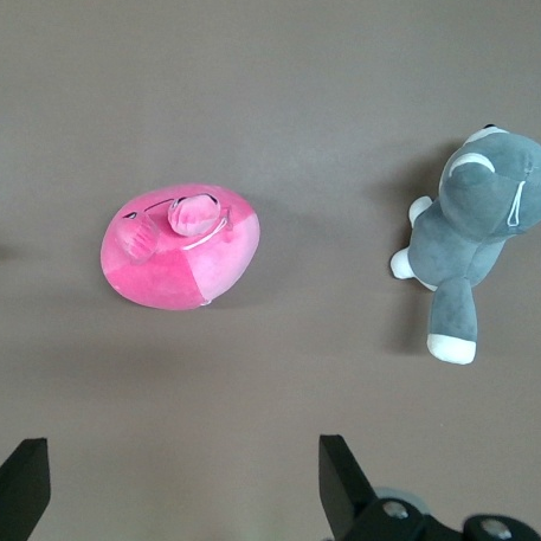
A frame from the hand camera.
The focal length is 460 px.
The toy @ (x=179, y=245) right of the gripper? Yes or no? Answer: No
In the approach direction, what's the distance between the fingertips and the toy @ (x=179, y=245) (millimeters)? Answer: About 312 millimeters
